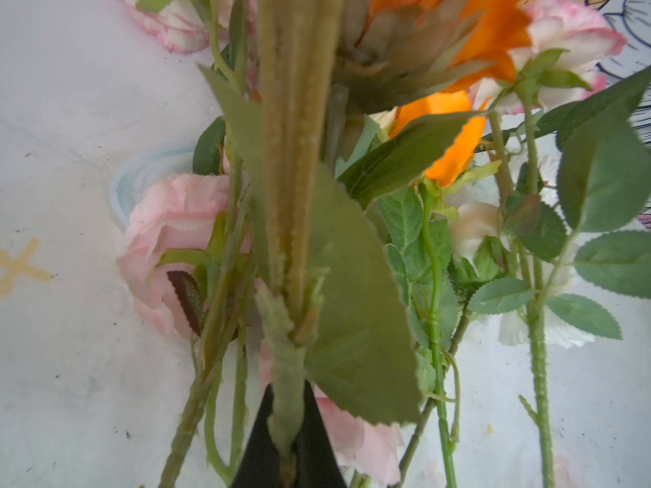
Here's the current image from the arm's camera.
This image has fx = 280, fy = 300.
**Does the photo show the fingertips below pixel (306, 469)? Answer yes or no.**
no

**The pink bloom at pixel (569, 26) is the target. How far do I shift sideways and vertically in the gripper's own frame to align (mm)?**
right: 153 mm, up: 116 mm

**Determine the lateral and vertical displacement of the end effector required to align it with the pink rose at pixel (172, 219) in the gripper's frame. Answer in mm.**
left: 42 mm, up: 48 mm

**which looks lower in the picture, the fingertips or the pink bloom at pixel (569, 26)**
the fingertips

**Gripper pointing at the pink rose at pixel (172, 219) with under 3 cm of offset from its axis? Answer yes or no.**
no

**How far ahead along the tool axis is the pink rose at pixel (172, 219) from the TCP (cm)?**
3.5 cm

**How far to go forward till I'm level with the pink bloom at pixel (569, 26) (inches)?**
4.6 in

